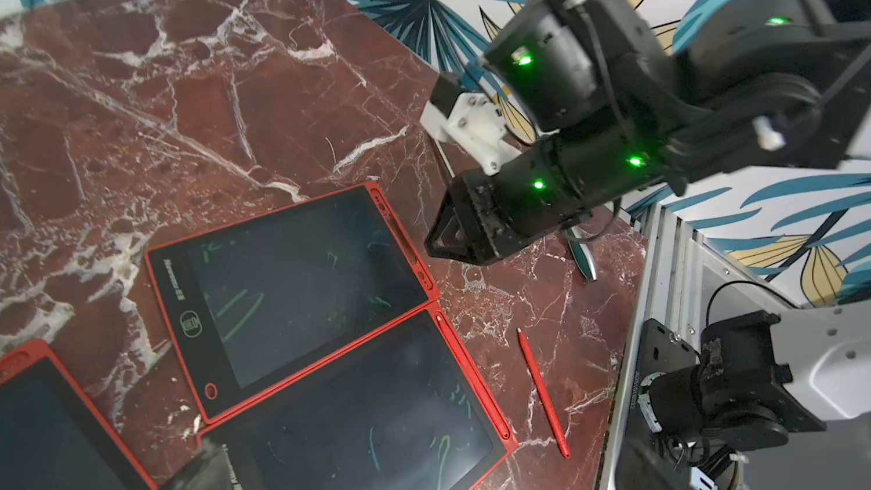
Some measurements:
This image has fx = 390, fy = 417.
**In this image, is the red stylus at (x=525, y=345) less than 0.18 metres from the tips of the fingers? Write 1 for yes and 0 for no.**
0

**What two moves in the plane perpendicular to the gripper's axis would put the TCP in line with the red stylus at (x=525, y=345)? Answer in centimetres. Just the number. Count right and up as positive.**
[10.8, -19.2]

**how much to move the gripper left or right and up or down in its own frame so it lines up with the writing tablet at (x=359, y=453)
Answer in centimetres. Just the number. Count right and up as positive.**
[-4.9, -19.3]

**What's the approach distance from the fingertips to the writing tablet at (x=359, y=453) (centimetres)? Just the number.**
13.9

